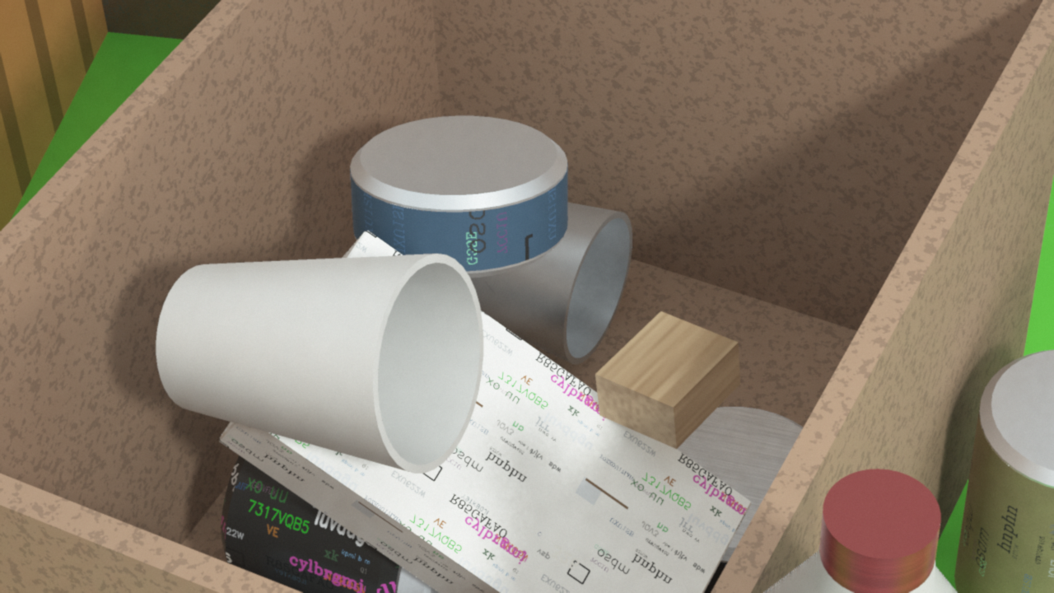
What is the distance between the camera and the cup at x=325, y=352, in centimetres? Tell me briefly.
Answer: Close to 77.3 centimeters.
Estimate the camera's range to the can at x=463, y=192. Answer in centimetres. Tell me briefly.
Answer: I'd say 87.8 centimeters.
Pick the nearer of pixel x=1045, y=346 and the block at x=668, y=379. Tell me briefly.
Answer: The block at x=668, y=379 is closer to the camera.
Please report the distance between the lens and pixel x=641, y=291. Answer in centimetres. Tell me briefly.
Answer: It's 109.6 centimeters away.
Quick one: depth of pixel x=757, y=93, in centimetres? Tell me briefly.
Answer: 100.5 centimeters or so.
